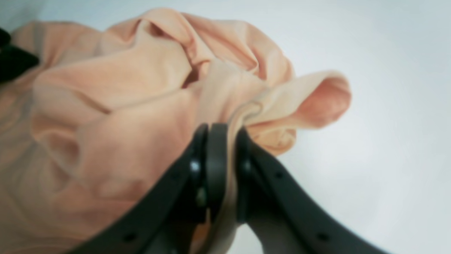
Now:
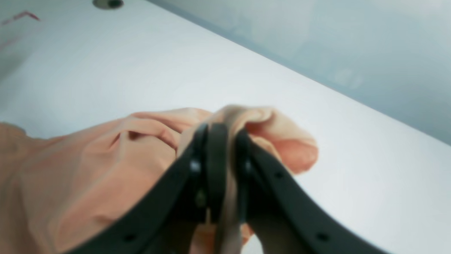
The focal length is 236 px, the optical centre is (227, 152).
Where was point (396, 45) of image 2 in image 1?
out of view
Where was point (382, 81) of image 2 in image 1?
out of view
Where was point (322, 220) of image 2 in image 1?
on the gripper
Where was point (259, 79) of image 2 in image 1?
out of view
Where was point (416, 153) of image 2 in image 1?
out of view
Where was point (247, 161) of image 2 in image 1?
on the gripper
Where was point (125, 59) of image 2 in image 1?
out of view
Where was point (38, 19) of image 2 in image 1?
out of view
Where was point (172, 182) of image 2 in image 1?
on the gripper
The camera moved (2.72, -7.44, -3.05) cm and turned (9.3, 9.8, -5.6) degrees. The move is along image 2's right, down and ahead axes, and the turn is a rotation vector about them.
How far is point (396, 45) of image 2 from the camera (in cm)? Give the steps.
Match in image 1: out of view, so can't triangulate
Depth ≈ 47.5 cm
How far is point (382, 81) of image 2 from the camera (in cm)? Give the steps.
Match in image 1: out of view, so can't triangulate
Depth ≈ 52.9 cm
